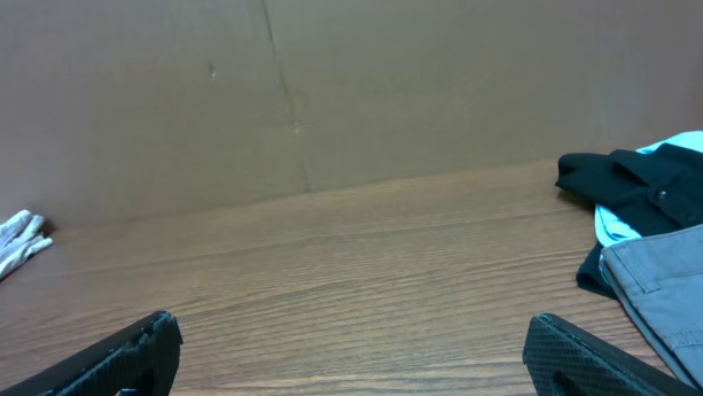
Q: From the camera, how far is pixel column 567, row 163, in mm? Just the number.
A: 466
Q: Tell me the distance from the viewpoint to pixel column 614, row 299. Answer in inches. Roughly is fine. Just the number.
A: 13
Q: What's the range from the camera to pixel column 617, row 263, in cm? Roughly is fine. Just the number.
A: 31
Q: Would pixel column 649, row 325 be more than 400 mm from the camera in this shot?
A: no
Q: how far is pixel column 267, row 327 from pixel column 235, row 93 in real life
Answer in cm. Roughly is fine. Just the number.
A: 36
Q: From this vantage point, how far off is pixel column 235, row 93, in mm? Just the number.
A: 569
